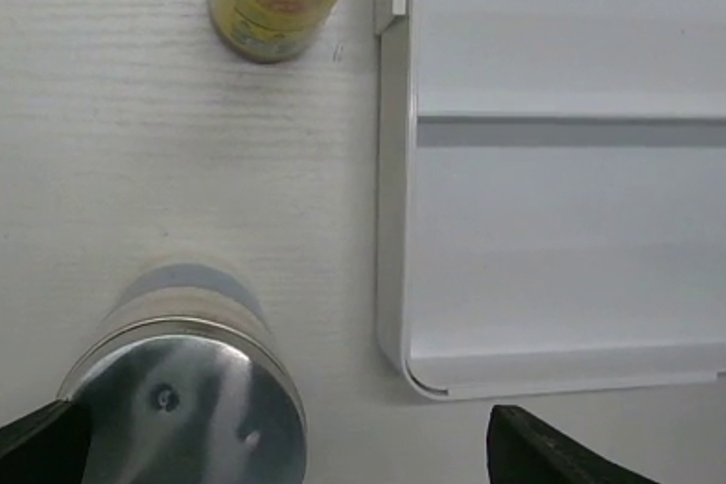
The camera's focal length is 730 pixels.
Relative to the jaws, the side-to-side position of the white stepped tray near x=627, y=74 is 136mm to the right.
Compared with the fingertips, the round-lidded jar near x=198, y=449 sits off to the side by 18mm to the left.
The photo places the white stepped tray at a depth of 297mm.
